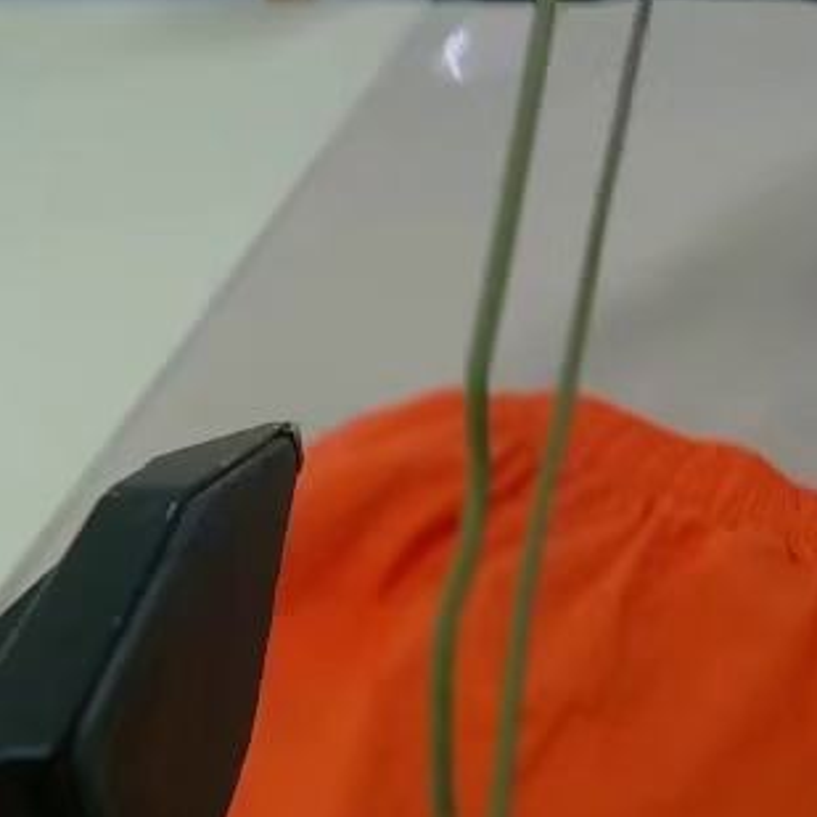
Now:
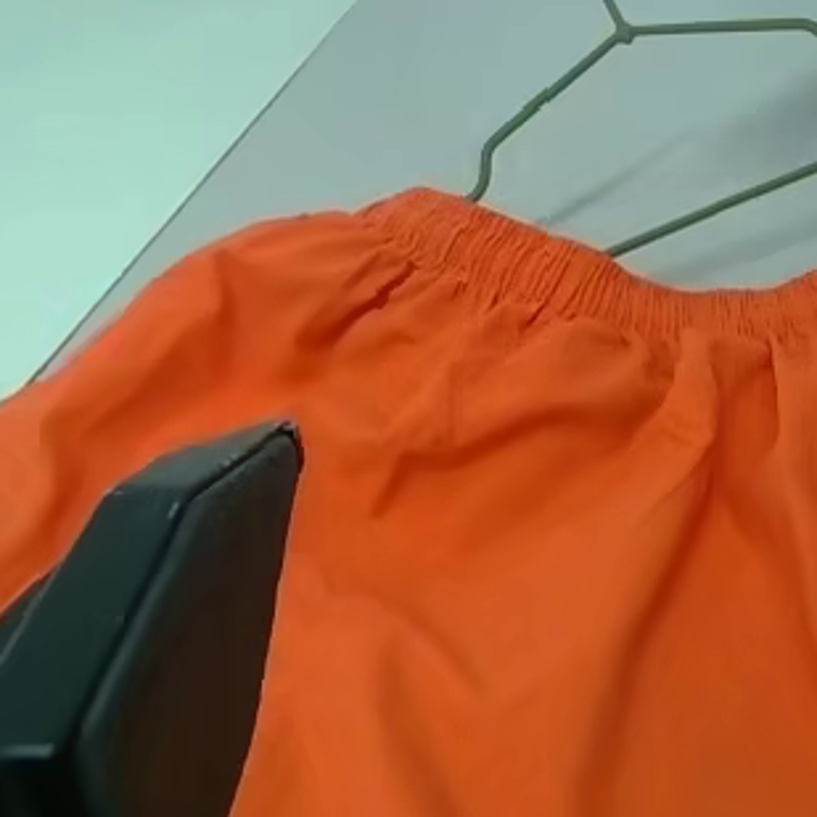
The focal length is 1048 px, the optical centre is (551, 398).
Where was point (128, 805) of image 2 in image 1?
on the gripper
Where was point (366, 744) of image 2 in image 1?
out of view
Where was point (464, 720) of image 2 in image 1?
out of view
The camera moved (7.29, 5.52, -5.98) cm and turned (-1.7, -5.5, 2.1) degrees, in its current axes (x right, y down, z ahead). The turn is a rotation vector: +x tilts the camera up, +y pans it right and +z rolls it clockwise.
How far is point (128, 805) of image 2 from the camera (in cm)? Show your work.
Match in image 1: it moves with the camera, so can't triangulate
Depth by eye ~ 6.5 cm
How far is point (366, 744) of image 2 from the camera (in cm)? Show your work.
Match in image 1: out of view, so can't triangulate
Depth by eye ~ 29.0 cm
